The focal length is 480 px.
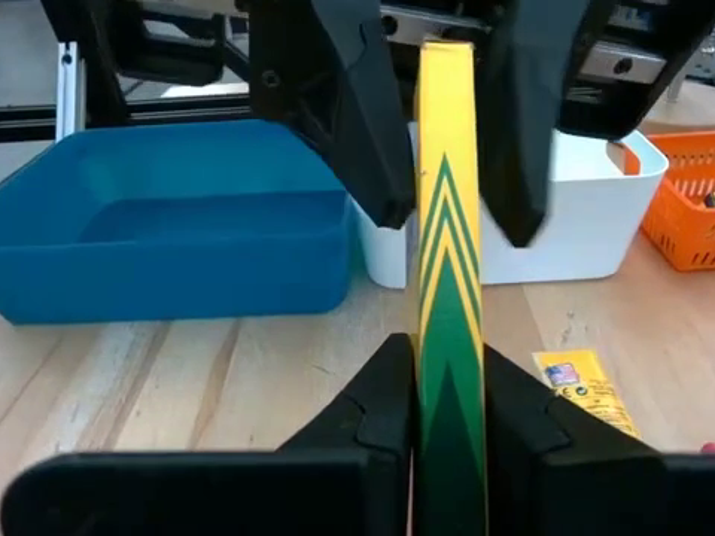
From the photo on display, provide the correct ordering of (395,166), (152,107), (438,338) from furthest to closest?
(152,107), (395,166), (438,338)

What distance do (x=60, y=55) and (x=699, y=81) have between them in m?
0.716

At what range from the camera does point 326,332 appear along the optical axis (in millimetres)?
303

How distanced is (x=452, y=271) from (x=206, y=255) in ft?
0.748

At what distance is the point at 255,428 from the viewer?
0.253 meters

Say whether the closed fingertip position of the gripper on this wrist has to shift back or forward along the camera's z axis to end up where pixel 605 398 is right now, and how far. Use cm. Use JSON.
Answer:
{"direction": "forward", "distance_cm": 11.7}

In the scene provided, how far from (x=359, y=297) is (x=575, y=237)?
14.4cm

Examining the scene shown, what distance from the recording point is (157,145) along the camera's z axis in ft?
1.406

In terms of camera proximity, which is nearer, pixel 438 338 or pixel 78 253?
pixel 438 338

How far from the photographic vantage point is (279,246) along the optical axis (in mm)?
278

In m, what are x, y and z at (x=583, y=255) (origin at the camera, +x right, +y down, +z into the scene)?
(0.146, -0.008, 0.303)

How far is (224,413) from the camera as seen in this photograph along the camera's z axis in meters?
0.262

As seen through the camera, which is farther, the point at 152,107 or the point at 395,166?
the point at 152,107

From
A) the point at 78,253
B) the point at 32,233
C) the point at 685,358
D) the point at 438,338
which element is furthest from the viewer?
the point at 32,233

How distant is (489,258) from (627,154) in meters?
0.124

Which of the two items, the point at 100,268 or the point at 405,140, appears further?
the point at 100,268

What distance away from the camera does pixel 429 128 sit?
0.086m

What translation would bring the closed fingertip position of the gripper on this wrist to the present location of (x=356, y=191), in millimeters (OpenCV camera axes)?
(-17, -36, 3)

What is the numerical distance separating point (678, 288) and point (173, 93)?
672 millimetres

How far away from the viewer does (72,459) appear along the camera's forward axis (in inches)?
1.43

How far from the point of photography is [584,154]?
36.8 centimetres

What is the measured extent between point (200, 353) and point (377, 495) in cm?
27.4

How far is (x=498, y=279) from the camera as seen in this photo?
319 mm

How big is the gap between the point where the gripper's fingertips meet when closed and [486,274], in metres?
0.221

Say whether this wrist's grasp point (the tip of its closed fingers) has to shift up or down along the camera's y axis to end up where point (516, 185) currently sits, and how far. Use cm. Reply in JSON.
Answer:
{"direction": "up", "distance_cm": 3.7}

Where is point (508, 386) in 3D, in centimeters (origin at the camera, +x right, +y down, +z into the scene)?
(2.5, 1.9, 7.6)

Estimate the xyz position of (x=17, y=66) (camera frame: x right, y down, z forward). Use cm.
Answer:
(-209.9, -124.8, 307.8)
